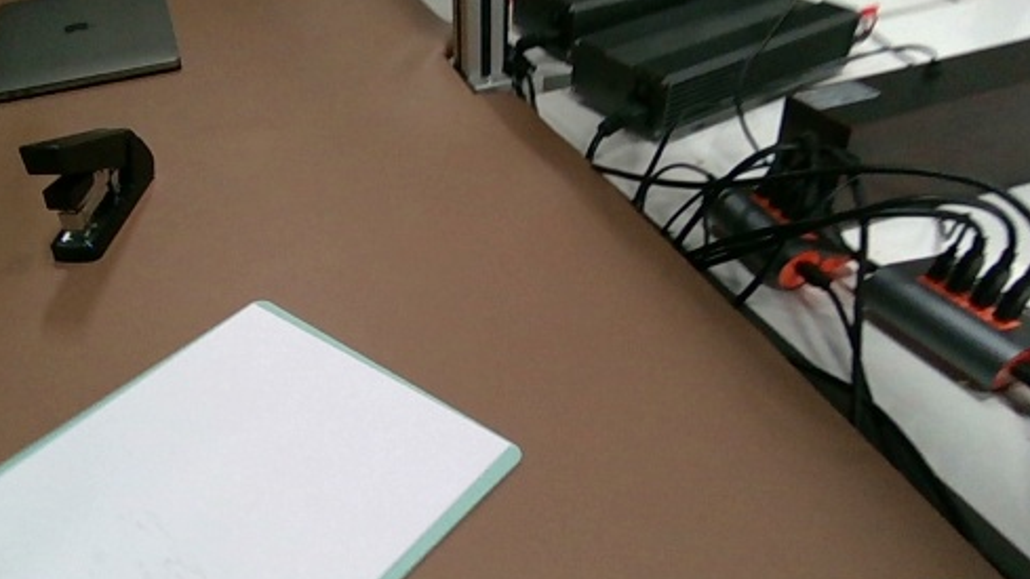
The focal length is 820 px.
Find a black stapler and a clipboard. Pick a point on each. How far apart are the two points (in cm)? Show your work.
Black stapler: pixel (104, 167), depth ≈ 62.5 cm
Clipboard: pixel (226, 510), depth ≈ 42.3 cm
Offset in the image plane ≈ 26.4 cm
Depth offset = 62.5 - 42.3 = 20.2 cm
Distance = √(offset in the image plane² + depth offset²) = √(26.4² + 20.2²) = 33.2 cm
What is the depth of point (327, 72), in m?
0.843
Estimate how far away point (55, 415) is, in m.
0.488
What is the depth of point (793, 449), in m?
0.432
